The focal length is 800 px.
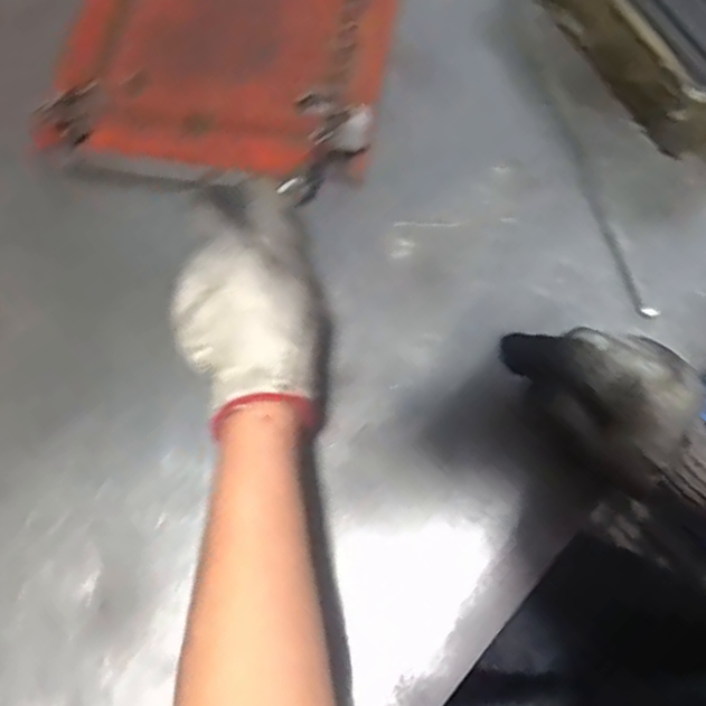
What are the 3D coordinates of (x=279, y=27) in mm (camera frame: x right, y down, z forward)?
(-54, -239, 573)

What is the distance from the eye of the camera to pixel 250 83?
0.57 m

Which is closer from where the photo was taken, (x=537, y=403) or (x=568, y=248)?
(x=537, y=403)

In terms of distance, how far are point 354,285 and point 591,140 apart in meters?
0.20

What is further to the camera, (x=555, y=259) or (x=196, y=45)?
(x=196, y=45)

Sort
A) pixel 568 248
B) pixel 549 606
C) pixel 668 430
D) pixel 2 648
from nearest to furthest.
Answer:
1. pixel 668 430
2. pixel 2 648
3. pixel 568 248
4. pixel 549 606

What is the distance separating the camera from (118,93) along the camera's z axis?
59.4 centimetres

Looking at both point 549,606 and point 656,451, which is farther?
point 549,606

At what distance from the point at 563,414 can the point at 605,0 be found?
27.9cm

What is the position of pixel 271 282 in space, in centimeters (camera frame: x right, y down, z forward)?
(-4.2, -3.7, 41.6)

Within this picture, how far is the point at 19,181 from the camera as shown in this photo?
0.60 meters

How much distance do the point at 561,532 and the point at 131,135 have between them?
405mm

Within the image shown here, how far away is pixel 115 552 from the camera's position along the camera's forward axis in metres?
0.49

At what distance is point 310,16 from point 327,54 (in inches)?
1.24

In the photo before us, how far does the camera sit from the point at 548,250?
535 millimetres

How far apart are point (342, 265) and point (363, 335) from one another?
0.05 metres

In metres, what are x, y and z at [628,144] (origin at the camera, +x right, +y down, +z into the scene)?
(0.196, -0.148, 0.555)

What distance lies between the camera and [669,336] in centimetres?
50.0

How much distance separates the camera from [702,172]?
534 millimetres

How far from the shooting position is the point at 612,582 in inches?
22.89

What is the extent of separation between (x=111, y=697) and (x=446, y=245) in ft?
1.11

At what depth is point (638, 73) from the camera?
0.51 meters

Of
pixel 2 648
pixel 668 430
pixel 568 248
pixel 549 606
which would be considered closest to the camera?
pixel 668 430
